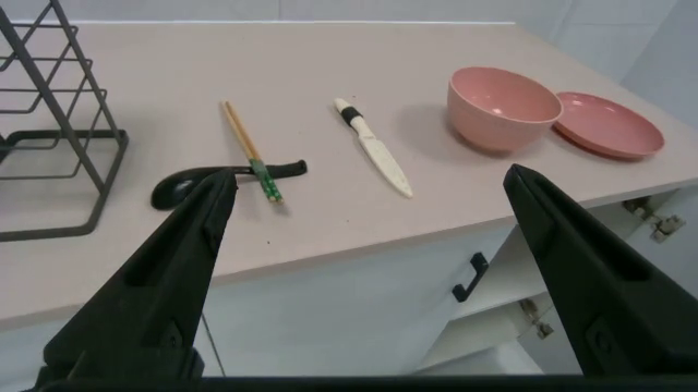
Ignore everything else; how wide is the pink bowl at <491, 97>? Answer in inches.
4.9 in
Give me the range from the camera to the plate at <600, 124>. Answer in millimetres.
597 mm
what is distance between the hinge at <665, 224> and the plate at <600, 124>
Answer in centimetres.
22.3 cm
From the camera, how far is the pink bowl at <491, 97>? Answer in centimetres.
53.3 cm
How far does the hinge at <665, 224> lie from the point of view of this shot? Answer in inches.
24.7 in
